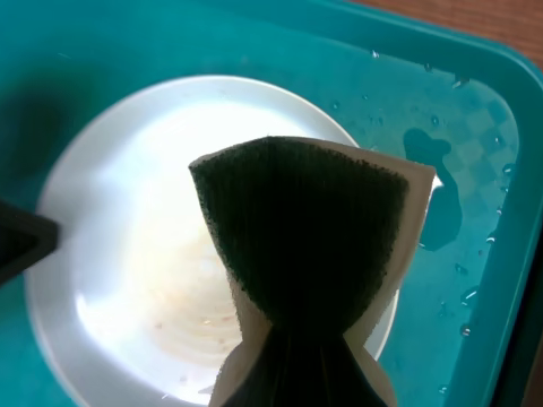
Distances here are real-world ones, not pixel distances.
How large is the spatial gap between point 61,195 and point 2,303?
0.248 feet

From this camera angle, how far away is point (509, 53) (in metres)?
0.17

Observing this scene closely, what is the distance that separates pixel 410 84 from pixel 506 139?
5.9 cm

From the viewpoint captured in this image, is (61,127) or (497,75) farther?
(61,127)

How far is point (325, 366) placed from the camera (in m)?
0.07

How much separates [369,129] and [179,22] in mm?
127

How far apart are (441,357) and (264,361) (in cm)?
15.1

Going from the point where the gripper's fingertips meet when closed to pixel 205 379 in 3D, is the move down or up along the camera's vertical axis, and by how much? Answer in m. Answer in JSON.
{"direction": "down", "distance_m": 0.060}

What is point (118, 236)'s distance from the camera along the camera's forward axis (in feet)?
0.70

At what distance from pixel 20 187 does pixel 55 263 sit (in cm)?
5.2

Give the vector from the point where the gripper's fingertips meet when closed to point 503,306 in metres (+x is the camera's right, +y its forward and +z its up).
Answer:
(0.104, 0.073, -0.016)

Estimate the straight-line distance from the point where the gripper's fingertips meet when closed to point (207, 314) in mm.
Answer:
119

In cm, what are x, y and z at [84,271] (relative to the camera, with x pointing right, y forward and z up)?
(-10.4, 21.5, -3.8)

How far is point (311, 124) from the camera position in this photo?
194mm

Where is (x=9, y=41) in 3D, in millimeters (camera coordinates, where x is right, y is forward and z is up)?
(-157, 234, 98)

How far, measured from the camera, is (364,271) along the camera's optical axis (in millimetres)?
81

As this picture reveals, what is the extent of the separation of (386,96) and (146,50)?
5.54 inches

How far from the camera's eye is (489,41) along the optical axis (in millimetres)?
176

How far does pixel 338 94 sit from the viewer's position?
0.656 ft

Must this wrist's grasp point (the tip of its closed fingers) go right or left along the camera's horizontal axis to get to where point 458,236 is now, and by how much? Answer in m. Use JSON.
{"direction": "right", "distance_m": 0.089}

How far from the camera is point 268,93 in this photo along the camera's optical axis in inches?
7.74

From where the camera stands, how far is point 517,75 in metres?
0.17

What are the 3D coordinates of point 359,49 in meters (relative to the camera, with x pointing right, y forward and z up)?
(0.049, 0.200, 0.086)

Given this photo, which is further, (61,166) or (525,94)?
(61,166)
